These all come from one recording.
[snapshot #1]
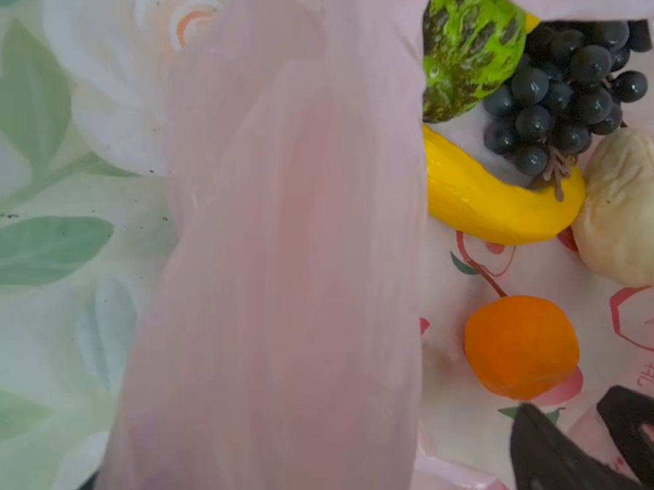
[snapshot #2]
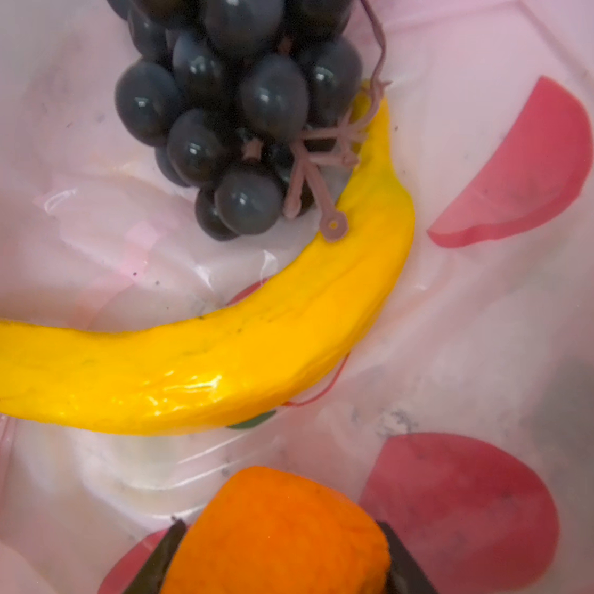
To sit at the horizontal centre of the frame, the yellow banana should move right.
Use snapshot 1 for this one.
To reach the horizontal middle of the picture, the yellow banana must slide left.
